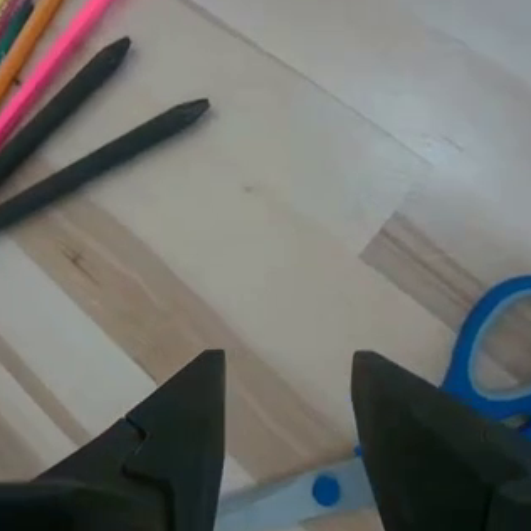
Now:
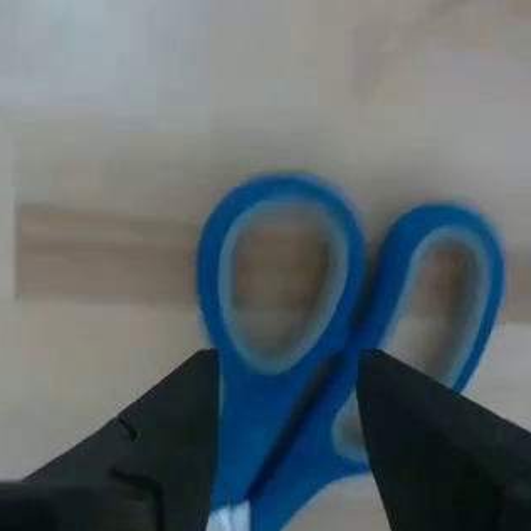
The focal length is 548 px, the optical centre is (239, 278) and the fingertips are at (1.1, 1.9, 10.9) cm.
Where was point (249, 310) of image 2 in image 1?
[488, 357]
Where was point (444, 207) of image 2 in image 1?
out of view
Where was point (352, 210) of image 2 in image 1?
out of view
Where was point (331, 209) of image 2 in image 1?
out of view
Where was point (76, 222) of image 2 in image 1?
[421, 241]
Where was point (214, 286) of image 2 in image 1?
[476, 327]
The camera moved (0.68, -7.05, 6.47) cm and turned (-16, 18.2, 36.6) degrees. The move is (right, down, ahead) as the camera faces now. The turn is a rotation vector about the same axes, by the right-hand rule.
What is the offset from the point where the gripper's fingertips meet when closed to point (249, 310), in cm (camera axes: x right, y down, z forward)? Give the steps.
Match in image 1: (488, 357)
Lens distortion: small
With the camera's turn undone = (488, 357) rotated by (16, -18.2, -36.6) degrees = (264, 108)
Disparity in y = 108 - 310 = -202 px
Pixels from centre = 108 - 278 = -170 px
Depth = (focal length * move down - pixels from centre * move ahead) / disparity = (548 * (-7.05) - (-170) * 6.47) / (-202) = (-3863.4 - (-1099.9)) / (-202) = -2763.5 / (-202) = 13.7 cm
Right of the camera = (x - centre x) * depth / focal length = (249 - 239) * 13.7 / 548 = 0.2 cm
Down from the camera = (y - centre y) * depth / focal length = (310 - 278) * 13.7 / 548 = 0.8 cm
From the fingertips = (right, down, depth) - fingertips = (0.2, 0.8, 13.7) - (1.1, 1.9, 10.9) = (-0.9, -1.1, 2.8) cm
Between the fingers? no
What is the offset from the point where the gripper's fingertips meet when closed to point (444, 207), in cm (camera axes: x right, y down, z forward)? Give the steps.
Match in image 1: out of view, so can't triangulate
Depth by eye: about 13.0 cm
Right of the camera = (x - centre x) * depth / focal length = (444 - 239) * 13.0 / 548 = 4.9 cm
Down from the camera = (y - centre y) * depth / focal length = (207 - 278) * 13.0 / 548 = -1.7 cm
From the fingertips = (right, down, depth) - fingertips = (4.9, -1.7, 13.0) - (1.1, 1.9, 10.9) = (3.8, -3.6, 2.1) cm
Between the fingers? no
